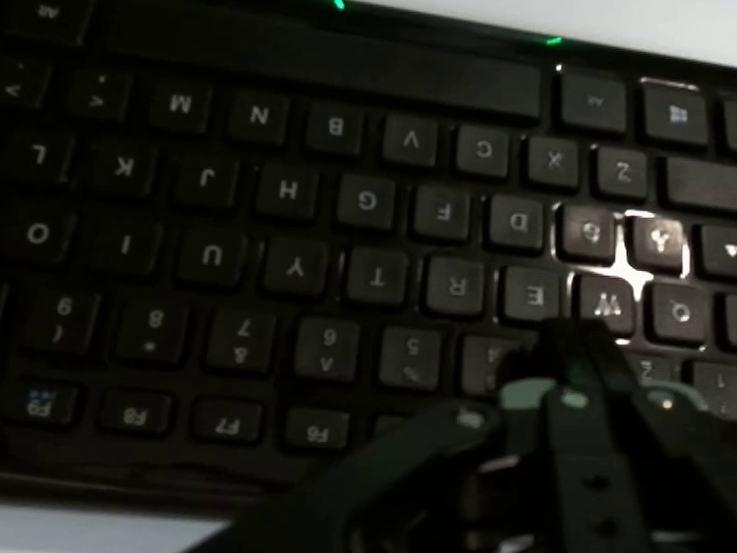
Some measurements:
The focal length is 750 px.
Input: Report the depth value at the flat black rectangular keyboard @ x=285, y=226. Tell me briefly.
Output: The estimated depth of the flat black rectangular keyboard @ x=285, y=226 from the camera is 0.181 metres.
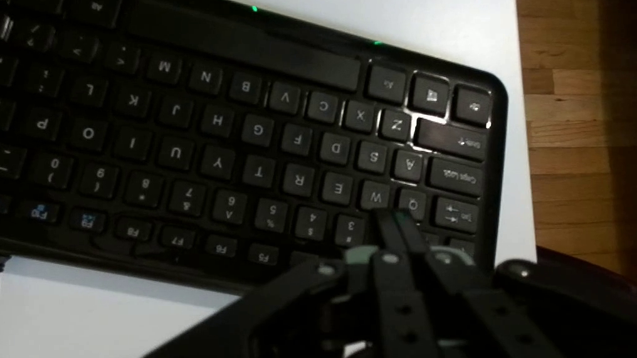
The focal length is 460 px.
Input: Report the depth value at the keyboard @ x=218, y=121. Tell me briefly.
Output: The estimated depth of the keyboard @ x=218, y=121 from the camera is 0.211 metres.
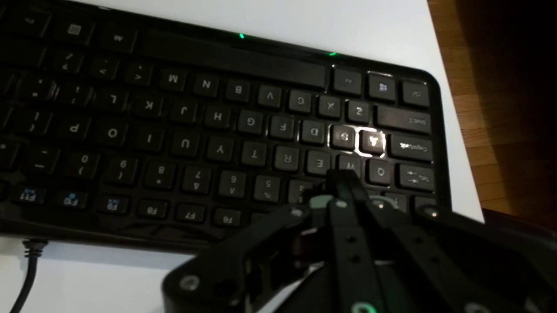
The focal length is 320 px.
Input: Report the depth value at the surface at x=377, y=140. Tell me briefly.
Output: The estimated depth of the surface at x=377, y=140 from the camera is 0.196 metres.
